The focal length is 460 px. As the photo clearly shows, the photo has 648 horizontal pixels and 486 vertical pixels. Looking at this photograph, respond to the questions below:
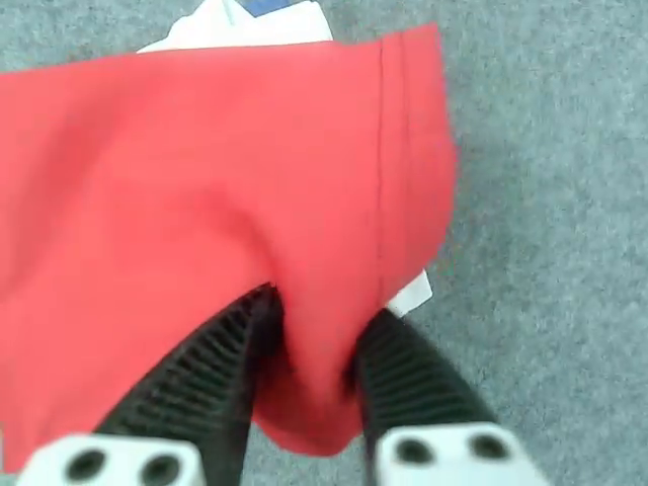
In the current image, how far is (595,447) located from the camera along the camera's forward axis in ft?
0.79

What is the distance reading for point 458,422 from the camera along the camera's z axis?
83mm

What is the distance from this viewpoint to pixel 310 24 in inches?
7.33

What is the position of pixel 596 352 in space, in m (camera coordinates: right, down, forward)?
(0.145, 0.060, 0.240)

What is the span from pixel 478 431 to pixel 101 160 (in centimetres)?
15.5

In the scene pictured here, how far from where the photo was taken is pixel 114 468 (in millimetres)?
71

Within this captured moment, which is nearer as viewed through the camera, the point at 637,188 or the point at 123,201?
the point at 123,201

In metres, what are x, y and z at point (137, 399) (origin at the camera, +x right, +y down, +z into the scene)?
(-0.034, 0.031, 0.088)

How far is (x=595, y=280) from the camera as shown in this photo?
24.2 cm

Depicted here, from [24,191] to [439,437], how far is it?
0.539ft

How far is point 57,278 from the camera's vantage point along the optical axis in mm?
169

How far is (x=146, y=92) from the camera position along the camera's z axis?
0.17 m

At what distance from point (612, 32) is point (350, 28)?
0.470 feet

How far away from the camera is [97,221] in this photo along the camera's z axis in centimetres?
17.0

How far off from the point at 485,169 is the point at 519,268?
54mm

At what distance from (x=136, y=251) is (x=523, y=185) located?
18.9 cm

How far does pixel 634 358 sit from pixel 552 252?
0.238 feet

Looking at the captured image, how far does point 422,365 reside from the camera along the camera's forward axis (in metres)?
0.10

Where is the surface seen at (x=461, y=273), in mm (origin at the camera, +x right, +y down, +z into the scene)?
(72, 18, 233)

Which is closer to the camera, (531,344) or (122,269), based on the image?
(122,269)

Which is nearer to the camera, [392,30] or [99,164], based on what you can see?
[99,164]
